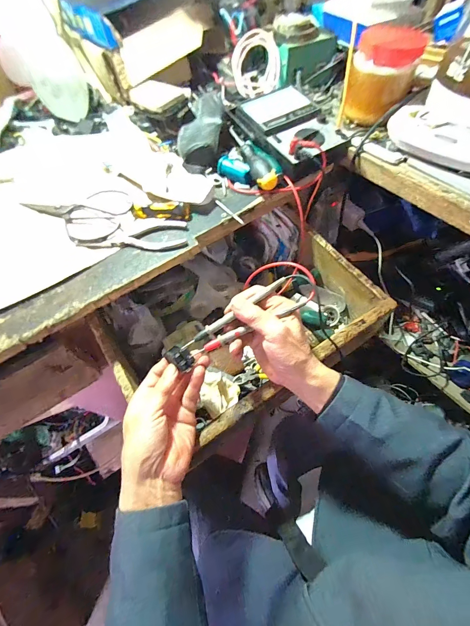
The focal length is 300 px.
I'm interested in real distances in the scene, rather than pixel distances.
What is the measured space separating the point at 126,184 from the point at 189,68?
30.9cm

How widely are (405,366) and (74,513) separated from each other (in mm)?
1032

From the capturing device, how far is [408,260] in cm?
74.0

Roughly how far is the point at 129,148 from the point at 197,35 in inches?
10.13

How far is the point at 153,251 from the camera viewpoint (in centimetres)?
41.0

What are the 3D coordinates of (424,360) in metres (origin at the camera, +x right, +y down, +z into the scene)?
(0.432, 0.108, 0.679)

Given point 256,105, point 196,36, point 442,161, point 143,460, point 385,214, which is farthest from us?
point 385,214

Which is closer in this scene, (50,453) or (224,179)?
(224,179)

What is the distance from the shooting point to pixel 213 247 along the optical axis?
1.795ft

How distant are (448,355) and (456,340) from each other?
0.127ft

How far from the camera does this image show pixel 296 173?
463 mm

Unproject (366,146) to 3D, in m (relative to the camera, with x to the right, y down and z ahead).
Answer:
(0.207, -0.265, 0.471)

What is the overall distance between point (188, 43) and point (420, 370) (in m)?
0.819

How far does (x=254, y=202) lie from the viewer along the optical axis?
1.463 feet

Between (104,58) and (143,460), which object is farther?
(104,58)

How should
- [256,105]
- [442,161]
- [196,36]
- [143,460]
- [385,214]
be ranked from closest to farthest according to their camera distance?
[143,460], [442,161], [256,105], [196,36], [385,214]

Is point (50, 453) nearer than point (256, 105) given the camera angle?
No

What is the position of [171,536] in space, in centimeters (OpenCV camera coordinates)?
(-6.4, 22.5, 30.0)

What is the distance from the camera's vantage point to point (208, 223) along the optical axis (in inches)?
16.94

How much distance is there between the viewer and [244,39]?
1.757 feet

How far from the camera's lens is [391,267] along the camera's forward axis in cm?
76.0

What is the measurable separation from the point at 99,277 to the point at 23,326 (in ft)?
0.340

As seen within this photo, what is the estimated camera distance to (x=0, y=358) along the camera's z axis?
1.151 ft
